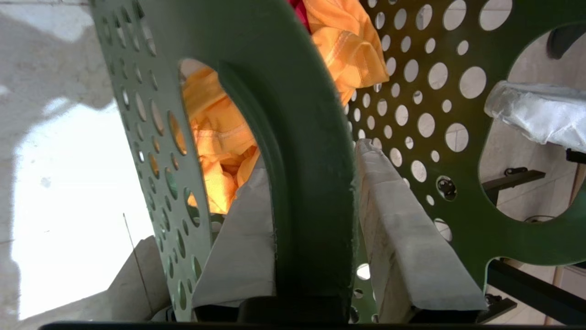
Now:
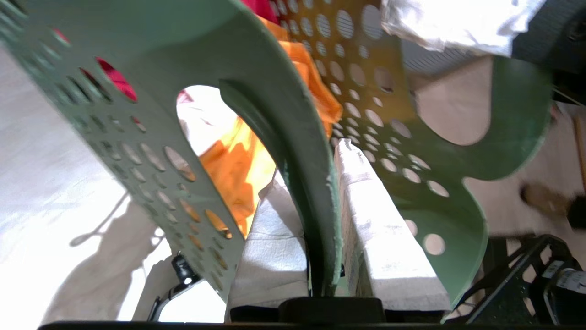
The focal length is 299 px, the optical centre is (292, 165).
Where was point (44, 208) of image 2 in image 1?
out of view
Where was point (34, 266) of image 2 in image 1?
out of view
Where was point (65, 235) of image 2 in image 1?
out of view
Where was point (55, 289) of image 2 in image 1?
out of view
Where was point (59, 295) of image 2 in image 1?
out of view
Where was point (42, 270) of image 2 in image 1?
out of view
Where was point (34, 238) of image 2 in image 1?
out of view
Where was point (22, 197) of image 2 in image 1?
out of view
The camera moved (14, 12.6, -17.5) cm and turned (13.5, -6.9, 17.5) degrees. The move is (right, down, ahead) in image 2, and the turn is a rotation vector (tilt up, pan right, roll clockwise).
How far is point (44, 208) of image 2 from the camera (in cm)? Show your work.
Match in image 1: out of view, so can't triangulate
Depth ~ 62.5 cm
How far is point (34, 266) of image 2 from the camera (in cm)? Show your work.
Match in image 1: out of view, so can't triangulate
Depth ~ 60.0 cm
